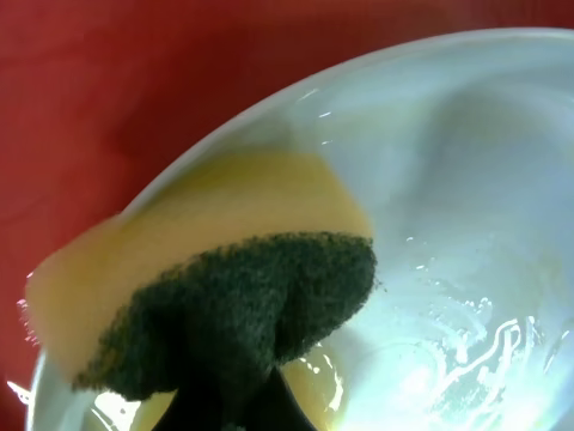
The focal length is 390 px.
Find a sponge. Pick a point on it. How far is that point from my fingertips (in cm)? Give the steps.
Where the fingertips would meet: pixel (234, 353), depth ~ 9.5 cm
Sponge: pixel (201, 287), depth ~ 7.7 cm
Forward = object depth - fingertip depth = 7.7 - 9.5 = -1.8 cm
Right of the fingertips ~ -0.6 cm
Down from the fingertips ~ -1.9 cm
Total distance = sqrt(forward**2 + right**2 + down**2) = sqrt((-1.8)**2 + (-0.6)**2 + (-1.9)**2) = 2.7 cm
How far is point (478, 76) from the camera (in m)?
0.084
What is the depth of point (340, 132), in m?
0.086
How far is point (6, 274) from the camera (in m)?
0.089
